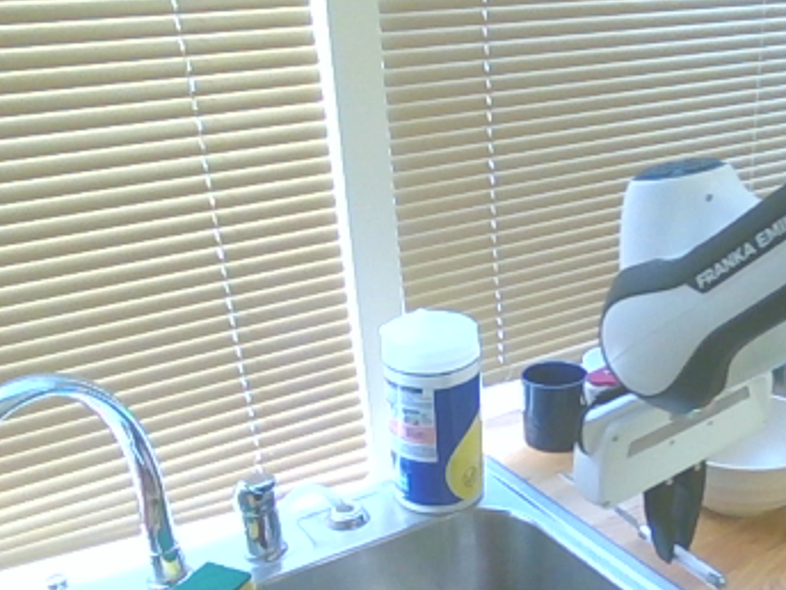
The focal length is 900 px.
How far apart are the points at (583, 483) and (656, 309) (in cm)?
20.9
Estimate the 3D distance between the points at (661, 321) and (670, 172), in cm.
14.9
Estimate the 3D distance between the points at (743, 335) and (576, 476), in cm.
24.1
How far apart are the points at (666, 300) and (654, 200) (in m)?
0.13
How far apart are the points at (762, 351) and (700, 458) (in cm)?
21.5
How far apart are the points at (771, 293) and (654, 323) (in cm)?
7.8
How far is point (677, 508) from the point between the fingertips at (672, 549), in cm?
5.4
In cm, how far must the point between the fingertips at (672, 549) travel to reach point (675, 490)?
7.4
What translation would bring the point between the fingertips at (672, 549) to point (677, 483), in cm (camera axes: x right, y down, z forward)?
-0.7, -6.5, -4.6
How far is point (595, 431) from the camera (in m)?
0.69
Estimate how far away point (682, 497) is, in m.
0.78
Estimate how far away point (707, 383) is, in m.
0.54
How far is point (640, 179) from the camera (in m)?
0.64
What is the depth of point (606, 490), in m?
0.70
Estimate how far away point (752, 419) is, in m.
0.77
